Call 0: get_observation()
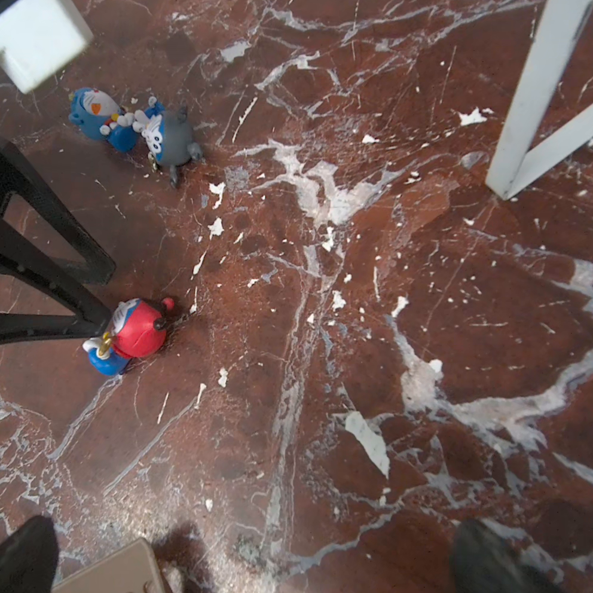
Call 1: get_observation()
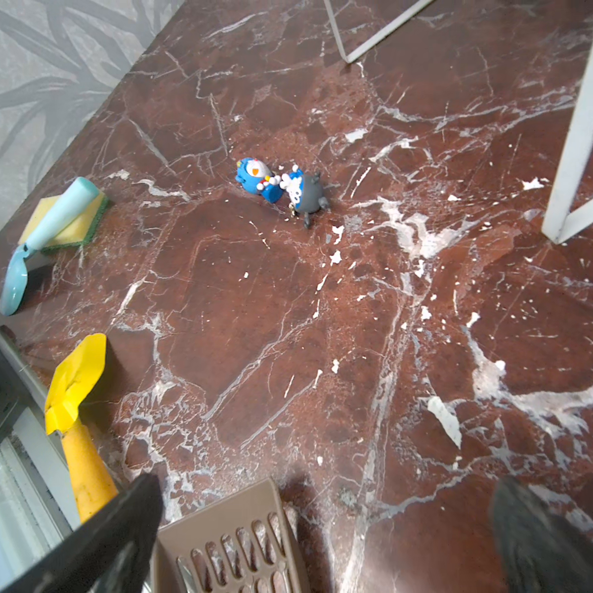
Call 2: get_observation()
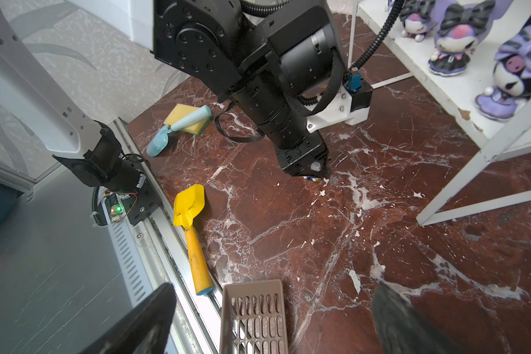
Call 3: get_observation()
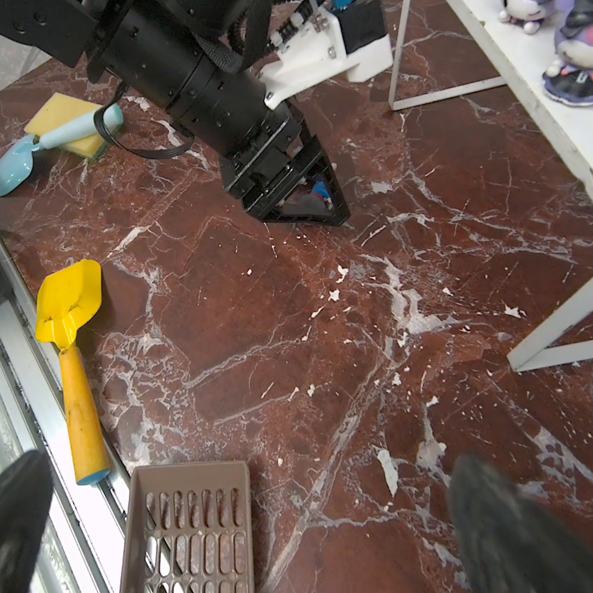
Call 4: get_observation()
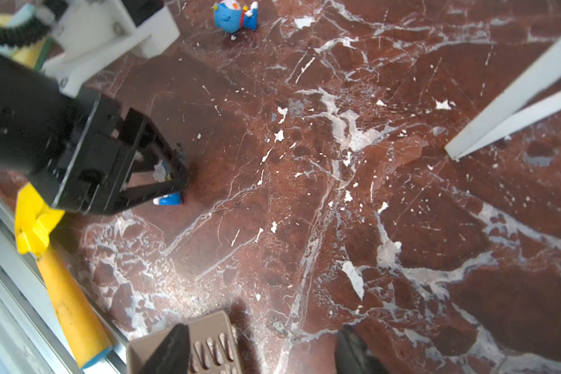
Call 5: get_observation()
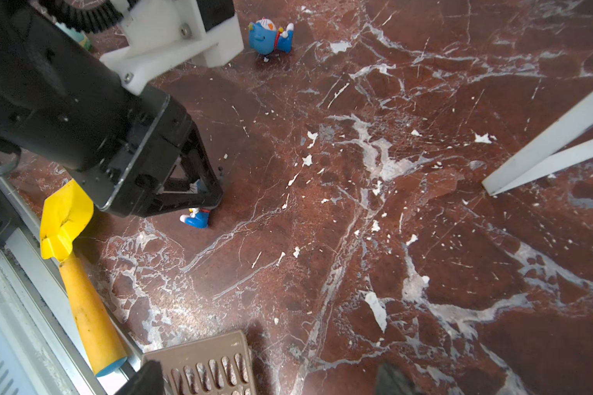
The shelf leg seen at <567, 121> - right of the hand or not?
yes
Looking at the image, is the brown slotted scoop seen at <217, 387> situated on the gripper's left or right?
left
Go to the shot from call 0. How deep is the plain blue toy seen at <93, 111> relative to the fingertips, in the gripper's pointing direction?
226mm
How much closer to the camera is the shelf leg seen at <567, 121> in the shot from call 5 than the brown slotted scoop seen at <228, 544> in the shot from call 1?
74mm
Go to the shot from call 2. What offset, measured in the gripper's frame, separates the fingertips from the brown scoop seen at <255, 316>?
left: 19mm, down: 200mm, forward: 107mm
